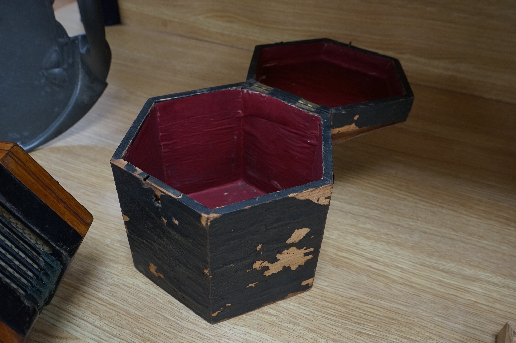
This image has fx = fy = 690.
[INFO] the box lid end-to-end length: 19 cm
[INFO] the box lid depth from viewpoint: 80 cm
